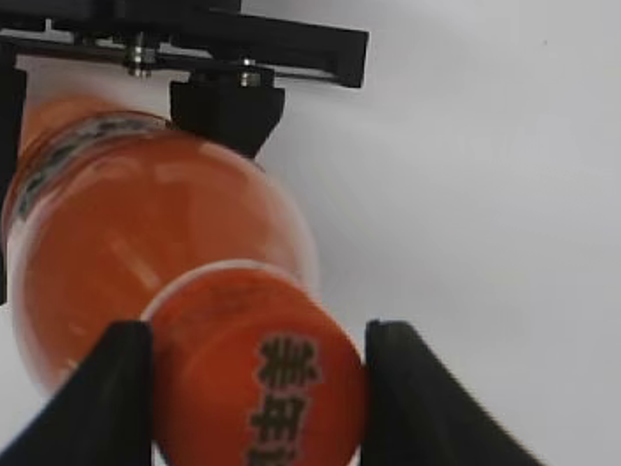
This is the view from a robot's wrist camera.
the surface at x=65, y=419 camera range (cm) = 9.1
range the surface at x=65, y=419 to the surface at x=535, y=162 (cm) = 33.2
depth order the surface at x=535, y=162 vs the surface at x=312, y=315 - farther = surface at x=535, y=162
spatial distance the surface at x=312, y=315 to the surface at x=431, y=243 (cm) = 27.6
the surface at x=305, y=350 vs the surface at x=511, y=240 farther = surface at x=511, y=240
the surface at x=431, y=243 distance to camera (cm) = 38.4
straight-line distance the surface at x=305, y=350 to the surface at x=204, y=227 (cm) = 4.5
